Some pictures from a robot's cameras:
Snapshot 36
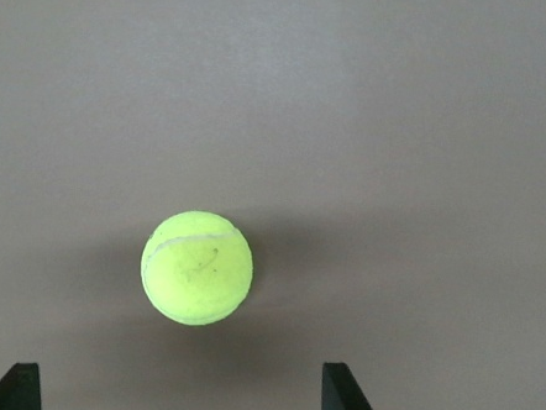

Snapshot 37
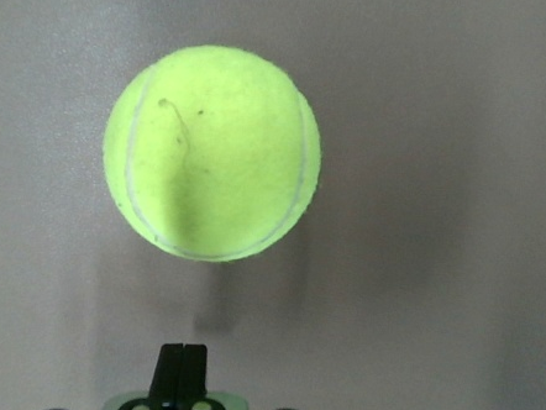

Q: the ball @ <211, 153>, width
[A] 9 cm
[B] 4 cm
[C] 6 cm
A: C
